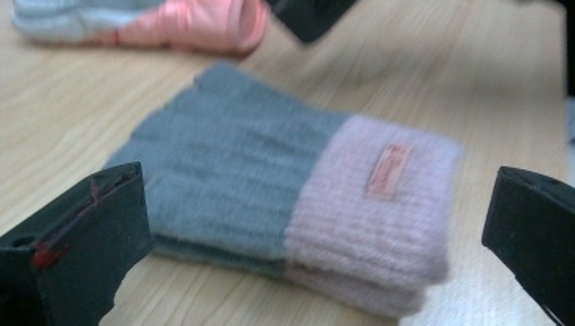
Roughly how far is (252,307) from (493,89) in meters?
0.220

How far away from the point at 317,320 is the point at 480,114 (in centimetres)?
17.0

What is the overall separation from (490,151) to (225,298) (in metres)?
0.165

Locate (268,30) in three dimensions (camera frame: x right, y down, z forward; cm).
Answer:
(-1.6, -11.3, 29.4)

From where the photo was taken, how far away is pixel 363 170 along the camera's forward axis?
13.3 cm

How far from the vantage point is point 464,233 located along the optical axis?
0.157 meters

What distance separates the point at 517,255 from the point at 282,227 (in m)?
0.072

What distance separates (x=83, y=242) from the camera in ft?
0.204

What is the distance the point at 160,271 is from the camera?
141 millimetres

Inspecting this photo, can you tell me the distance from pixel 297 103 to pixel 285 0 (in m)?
0.069

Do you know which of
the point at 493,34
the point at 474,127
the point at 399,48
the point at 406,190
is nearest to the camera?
the point at 406,190

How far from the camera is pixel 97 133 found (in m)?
0.198

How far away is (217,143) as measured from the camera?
6.53 inches

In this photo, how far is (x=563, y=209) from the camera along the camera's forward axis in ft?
0.230

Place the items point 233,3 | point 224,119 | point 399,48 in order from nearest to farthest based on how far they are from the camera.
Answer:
1. point 224,119
2. point 233,3
3. point 399,48

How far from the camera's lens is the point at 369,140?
5.65 inches

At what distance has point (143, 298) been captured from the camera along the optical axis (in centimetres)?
13.2

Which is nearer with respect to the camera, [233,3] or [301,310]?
[301,310]

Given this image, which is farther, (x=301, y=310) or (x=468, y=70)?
(x=468, y=70)

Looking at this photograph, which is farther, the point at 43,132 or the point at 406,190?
the point at 43,132

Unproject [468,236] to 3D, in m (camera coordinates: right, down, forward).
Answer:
(0.082, 0.034, 0.157)

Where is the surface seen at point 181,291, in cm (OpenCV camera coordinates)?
(-4.2, 5.1, 13.5)

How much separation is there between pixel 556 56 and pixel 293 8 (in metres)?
0.251
